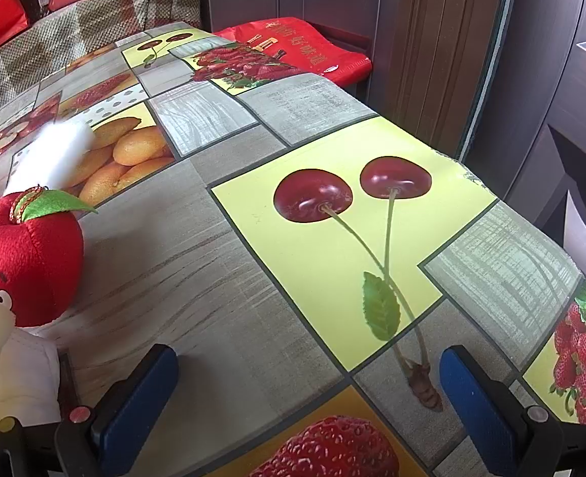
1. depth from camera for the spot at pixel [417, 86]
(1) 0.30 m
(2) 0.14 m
1
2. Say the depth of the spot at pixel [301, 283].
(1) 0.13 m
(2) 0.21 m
1
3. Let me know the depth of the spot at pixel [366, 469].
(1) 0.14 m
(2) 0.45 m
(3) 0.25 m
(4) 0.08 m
4
